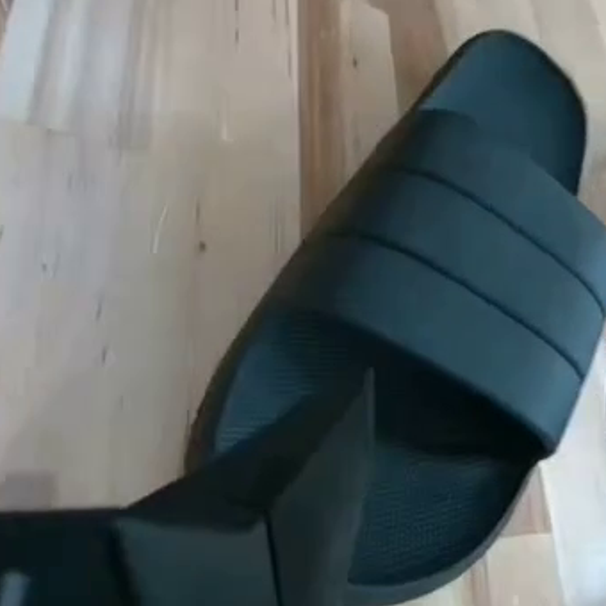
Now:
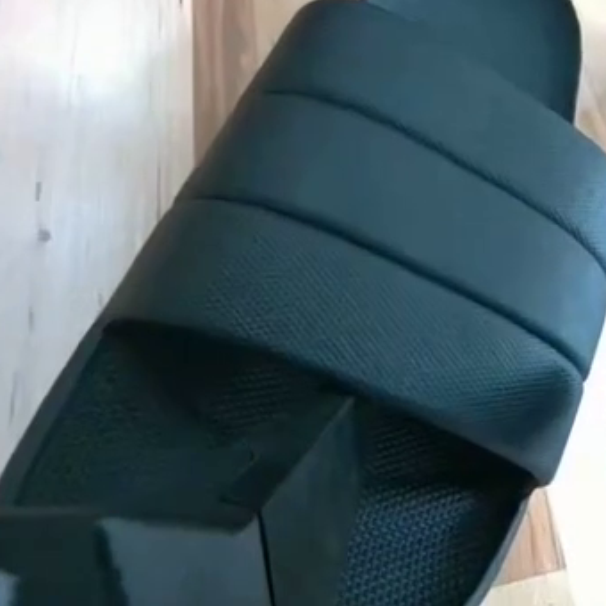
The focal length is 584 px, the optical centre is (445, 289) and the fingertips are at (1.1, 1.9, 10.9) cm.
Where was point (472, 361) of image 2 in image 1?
[518, 356]
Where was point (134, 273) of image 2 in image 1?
[287, 278]
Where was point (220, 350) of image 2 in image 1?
[352, 337]
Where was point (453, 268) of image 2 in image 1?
[509, 295]
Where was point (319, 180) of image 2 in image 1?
[423, 230]
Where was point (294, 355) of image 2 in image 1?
[410, 344]
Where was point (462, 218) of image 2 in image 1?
[516, 263]
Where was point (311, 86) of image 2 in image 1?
[418, 168]
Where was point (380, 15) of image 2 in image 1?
[463, 122]
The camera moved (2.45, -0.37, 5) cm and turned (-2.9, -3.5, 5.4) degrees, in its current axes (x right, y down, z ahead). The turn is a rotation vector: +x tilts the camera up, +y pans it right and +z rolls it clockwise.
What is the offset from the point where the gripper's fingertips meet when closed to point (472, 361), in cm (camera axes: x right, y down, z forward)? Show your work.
Match in image 1: (518, 356)
Lens distortion: small
Corrected for the turn = (518, 356) rotated by (2.9, 3.5, -5.4) degrees = (559, 318)
Shift in x = 559 - 472 = 87 px
Pixels from centre = 559 - 445 = 114 px
Depth = (focal length * move right - pixels from centre * move ahead) / shift = (584 * 2.45 - 114 * 5) / 87 = (1430.8 - 570) / 87 = 860.8 / 87 = 9.9 cm
Right of the camera = (x - centre x) * depth / focal length = (472 - 445) * 9.9 / 584 = 0.5 cm
Down from the camera = (y - centre y) * depth / focal length = (361 - 289) * 9.9 / 584 = 1.2 cm
From the fingertips = (right, down, depth) - fingertips = (0.5, 1.2, 9.9) - (1.1, 1.9, 10.9) = (-0.6, -0.7, -1.0) cm
Would closing now pinch that exact spot? yes
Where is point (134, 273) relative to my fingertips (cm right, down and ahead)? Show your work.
Match in image 1: (287, 278)
Lens distortion: small
Corrected for the turn = (287, 278) rotated by (2.9, 3.5, -5.4) degrees = (323, 262)
Shift in x = 323 - 134 = 189 px
Pixels from centre = 323 - 445 = -122 px
Depth = (focal length * move right - pixels from centre * move ahead) / shift = (584 * 2.45 - (-122) * 5) / 189 = (1430.8 - (-610)) / 189 = 2040.8 / 189 = 10.8 cm
Right of the camera = (x - centre x) * depth / focal length = (134 - 445) * 10.8 / 584 = -5.8 cm
Down from the camera = (y - centre y) * depth / focal length = (273 - 289) * 10.8 / 584 = -0.3 cm
From the fingertips = (right, down, depth) - fingertips = (-5.8, -0.3, 10.8) - (1.1, 1.9, 10.9) = (-6.9, -2.2, -0.1) cm
Would closing now pinch that exact spot? no
